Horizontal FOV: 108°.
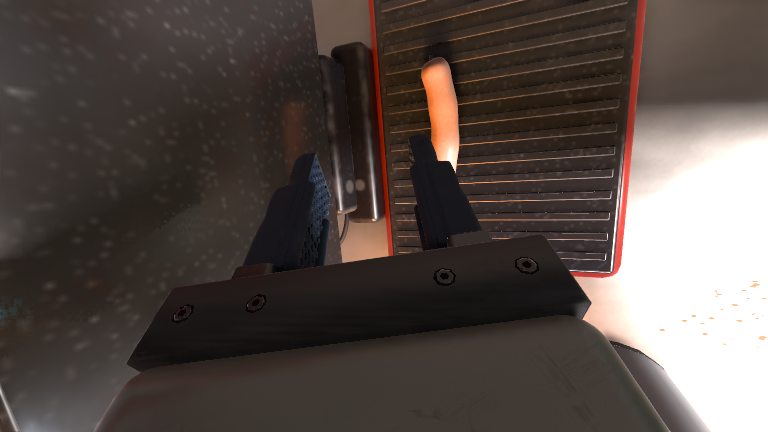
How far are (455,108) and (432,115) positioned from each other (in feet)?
0.07

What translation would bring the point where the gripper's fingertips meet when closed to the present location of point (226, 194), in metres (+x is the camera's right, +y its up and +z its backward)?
(-0.087, -0.013, -0.022)

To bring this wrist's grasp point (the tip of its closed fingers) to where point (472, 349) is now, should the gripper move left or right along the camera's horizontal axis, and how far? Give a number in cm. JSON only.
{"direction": "right", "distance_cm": 2.5}

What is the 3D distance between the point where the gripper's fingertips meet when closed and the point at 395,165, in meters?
0.14

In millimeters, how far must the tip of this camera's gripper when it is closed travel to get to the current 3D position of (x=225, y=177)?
90

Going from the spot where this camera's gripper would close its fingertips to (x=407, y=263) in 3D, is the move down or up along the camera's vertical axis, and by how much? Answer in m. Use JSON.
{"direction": "down", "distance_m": 0.037}

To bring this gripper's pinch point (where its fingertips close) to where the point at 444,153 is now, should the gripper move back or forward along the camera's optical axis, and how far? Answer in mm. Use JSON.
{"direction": "forward", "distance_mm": 94}

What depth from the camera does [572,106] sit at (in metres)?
0.23

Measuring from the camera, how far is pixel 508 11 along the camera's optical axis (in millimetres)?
230

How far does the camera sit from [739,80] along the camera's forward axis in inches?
9.24

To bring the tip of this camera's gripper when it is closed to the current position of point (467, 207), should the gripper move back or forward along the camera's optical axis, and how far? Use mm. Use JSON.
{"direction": "back", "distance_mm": 58}

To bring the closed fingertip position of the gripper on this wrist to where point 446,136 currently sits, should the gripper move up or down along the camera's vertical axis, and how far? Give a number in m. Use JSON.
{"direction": "up", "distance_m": 0.042}

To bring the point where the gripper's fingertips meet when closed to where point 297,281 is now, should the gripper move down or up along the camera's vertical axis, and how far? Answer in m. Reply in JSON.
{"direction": "down", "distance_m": 0.042}

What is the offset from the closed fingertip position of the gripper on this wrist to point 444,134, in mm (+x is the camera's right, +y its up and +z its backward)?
(61, 44, -90)

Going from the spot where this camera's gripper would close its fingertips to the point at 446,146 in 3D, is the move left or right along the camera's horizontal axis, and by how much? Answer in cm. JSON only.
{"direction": "right", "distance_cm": 6.3}

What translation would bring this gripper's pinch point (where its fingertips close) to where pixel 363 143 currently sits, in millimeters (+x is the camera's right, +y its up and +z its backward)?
(-11, 47, -132)

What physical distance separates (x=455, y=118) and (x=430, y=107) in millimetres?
24

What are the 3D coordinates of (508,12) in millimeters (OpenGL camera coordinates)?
(102, 167, -231)

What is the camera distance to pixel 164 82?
143mm

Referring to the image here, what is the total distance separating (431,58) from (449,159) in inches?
3.45
